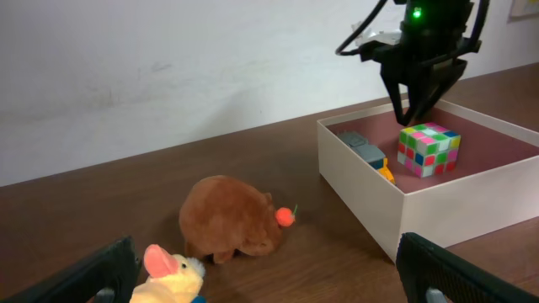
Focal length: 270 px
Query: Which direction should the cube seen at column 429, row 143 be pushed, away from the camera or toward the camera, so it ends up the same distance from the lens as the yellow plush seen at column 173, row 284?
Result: toward the camera
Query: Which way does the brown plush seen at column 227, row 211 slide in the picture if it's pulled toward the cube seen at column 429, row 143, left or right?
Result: right
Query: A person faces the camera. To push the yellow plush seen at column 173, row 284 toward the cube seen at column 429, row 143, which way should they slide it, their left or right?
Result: left
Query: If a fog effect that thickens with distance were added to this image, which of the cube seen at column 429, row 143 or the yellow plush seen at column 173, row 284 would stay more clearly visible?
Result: the yellow plush
